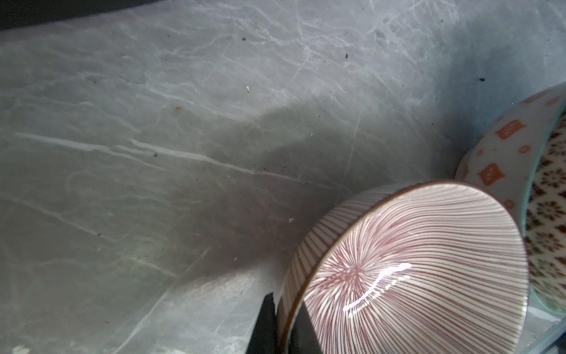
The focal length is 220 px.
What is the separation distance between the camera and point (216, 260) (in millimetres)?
121

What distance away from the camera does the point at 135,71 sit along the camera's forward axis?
10.1 centimetres

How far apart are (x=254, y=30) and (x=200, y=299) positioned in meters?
0.134

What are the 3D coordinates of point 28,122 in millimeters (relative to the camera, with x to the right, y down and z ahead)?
(-105, -21, 93)

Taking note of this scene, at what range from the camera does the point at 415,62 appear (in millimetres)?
139

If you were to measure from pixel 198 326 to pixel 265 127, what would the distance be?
10.7 cm

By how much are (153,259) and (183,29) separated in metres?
0.104

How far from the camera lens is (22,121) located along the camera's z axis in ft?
0.304

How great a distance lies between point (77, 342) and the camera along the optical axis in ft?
0.353

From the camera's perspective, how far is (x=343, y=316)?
125 millimetres

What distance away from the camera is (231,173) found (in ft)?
0.385

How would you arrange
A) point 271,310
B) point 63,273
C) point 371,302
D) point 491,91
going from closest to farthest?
point 271,310 < point 63,273 < point 371,302 < point 491,91

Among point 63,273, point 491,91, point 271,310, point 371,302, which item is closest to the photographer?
point 271,310

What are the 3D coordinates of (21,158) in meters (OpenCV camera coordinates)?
(-0.109, -0.007, 0.094)

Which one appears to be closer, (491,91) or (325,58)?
(325,58)

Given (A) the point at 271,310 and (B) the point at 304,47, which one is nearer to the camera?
(A) the point at 271,310

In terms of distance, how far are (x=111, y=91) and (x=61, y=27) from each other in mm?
27

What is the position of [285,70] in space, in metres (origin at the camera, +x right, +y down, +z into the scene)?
(0.001, -0.052, 0.118)

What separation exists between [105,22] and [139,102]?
0.105 feet

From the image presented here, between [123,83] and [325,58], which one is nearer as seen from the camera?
[123,83]

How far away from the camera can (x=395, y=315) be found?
12.7cm

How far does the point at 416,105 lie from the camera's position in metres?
0.143

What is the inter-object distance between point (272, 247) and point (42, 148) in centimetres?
11.2
